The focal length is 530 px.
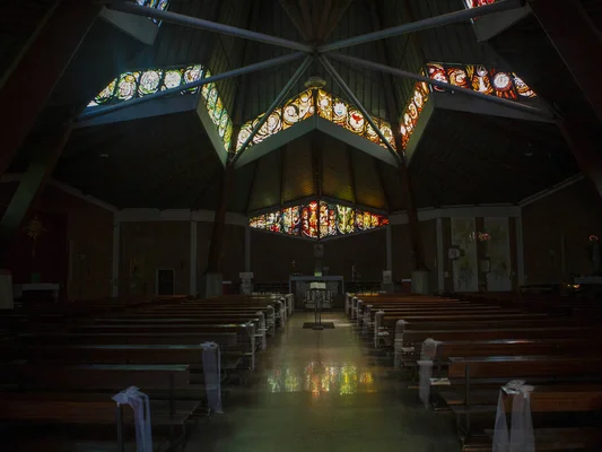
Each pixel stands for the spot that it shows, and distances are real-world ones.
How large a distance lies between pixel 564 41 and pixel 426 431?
19.7ft

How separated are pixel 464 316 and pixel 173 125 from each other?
11952 mm

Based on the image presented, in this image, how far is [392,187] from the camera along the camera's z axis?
23003 mm

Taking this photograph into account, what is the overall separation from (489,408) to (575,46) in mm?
5725

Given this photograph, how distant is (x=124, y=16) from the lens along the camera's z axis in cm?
988

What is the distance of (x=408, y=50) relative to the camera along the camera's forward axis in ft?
53.7

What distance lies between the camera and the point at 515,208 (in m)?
21.9

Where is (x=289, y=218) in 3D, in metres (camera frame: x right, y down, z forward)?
(-0.55, -0.36, 25.84)

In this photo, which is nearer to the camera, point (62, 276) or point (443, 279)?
point (62, 276)

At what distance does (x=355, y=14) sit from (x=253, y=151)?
6.15 metres

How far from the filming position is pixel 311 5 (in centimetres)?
1358

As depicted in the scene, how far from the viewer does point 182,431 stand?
12.4 feet

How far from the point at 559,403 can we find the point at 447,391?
157 cm

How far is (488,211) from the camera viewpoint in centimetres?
2214

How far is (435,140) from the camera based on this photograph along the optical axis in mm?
17689

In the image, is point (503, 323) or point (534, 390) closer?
point (534, 390)

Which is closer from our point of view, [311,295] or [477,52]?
[477,52]

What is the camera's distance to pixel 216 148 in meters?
18.3

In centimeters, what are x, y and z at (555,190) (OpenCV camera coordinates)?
(916, -128, 1882)

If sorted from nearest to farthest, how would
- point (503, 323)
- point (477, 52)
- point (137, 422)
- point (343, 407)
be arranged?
point (137, 422) < point (343, 407) < point (503, 323) < point (477, 52)

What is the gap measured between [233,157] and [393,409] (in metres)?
16.2

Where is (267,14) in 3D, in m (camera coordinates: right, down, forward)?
(-1.13, -7.06, 17.68)

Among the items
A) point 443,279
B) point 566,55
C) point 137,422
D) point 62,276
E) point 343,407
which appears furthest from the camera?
point 443,279
